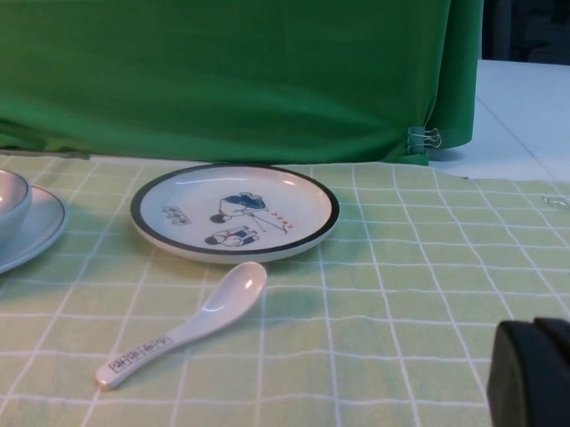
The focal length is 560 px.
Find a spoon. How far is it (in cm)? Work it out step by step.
Pixel: (232, 299)
Endpoints: (106, 390), (265, 271)
Span in the image = √((265 - 106)² + (390 - 271)²) = 199 px
Real span ≈ 13.2 cm
Depth = focal length × real span / span in the image = 560 × 13.2 / 199 = 37.1 cm
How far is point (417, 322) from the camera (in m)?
0.418
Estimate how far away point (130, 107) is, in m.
0.644
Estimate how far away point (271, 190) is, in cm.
58.6
